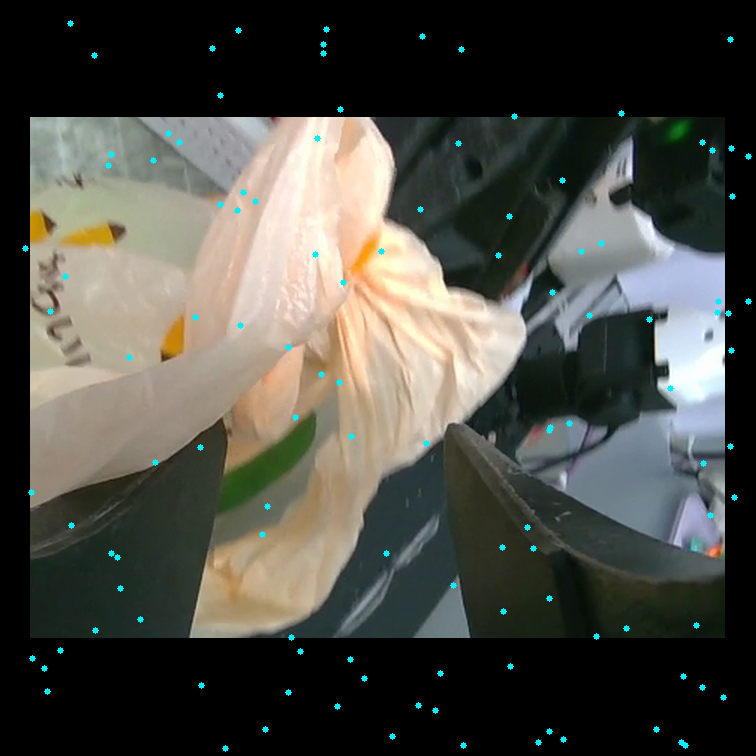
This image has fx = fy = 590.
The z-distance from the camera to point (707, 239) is 0.256m.
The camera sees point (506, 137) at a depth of 0.151m.
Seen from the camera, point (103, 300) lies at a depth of 0.187m.
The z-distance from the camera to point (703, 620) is 0.045m.
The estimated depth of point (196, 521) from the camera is 0.125m.
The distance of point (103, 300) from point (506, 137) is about 0.133m.
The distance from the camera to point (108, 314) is 0.187m.
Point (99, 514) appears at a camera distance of 0.085m.
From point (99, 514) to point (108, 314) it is 0.120m.
